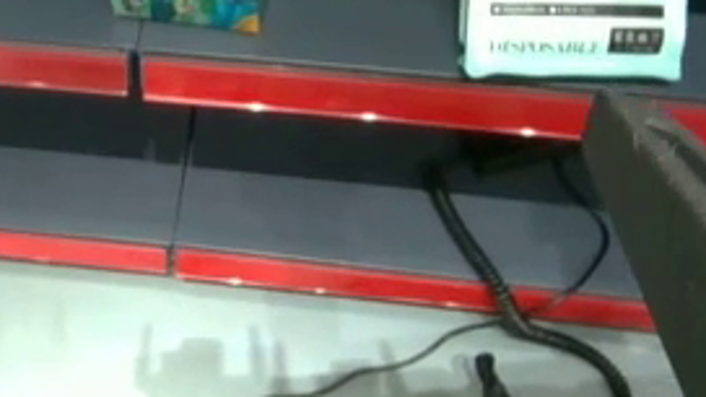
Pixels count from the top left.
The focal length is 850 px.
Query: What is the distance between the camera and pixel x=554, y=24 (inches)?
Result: Pixel x=554, y=24 sits 28.6 inches from the camera.
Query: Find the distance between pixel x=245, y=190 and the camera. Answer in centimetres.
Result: Pixel x=245, y=190 appears at a camera distance of 108.7 centimetres.
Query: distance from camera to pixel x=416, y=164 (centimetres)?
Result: The z-distance from the camera to pixel x=416, y=164 is 112.1 centimetres.
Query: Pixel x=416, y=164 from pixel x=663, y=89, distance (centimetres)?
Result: A string stretched from pixel x=416, y=164 to pixel x=663, y=89 would measure 40.6 centimetres.
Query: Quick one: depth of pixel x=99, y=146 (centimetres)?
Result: From the viewpoint of this photo, pixel x=99, y=146 is 108.4 centimetres away.
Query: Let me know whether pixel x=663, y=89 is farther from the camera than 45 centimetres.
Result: yes
